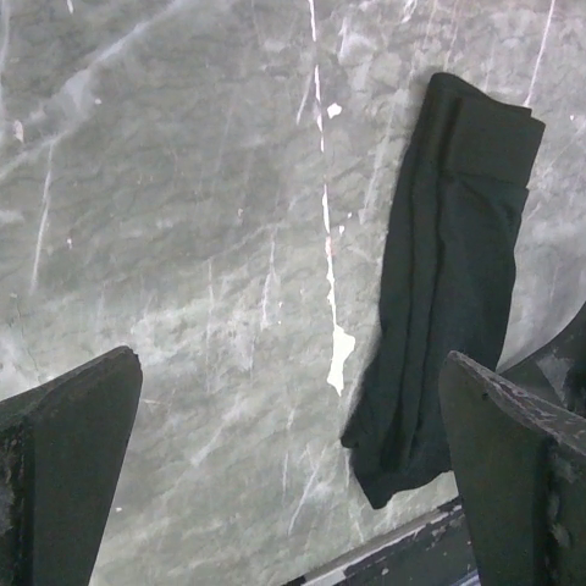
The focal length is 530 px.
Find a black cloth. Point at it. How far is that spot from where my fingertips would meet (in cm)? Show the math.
Where the fingertips would meet: pixel (286, 358), depth ≈ 14.9 cm
Black cloth: pixel (459, 200), depth ≈ 29.3 cm
Forward = object depth - fingertip depth = 29.3 - 14.9 = 14.4 cm
Right of the fingertips ≈ 9.0 cm
Down from the fingertips ≈ -7.1 cm
Straight-line distance = sqrt(forward^2 + right^2 + down^2) = sqrt(14.4^2 + 9.0^2 + (-7.1)^2) = 18.4 cm
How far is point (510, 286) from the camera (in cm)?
34.1
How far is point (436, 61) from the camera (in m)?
0.299
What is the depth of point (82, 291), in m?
0.219
